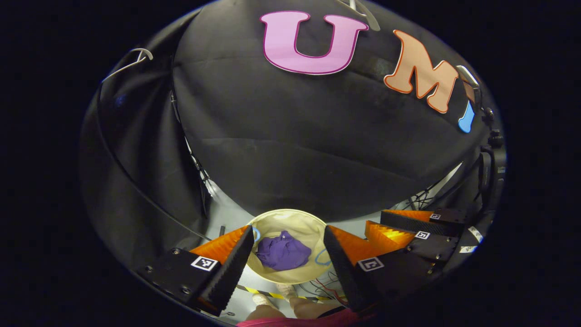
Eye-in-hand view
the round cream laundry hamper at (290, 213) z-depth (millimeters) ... 543
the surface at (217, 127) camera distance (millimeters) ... 459
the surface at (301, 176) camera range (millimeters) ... 600
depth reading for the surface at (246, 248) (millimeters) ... 122
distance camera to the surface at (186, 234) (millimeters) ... 541
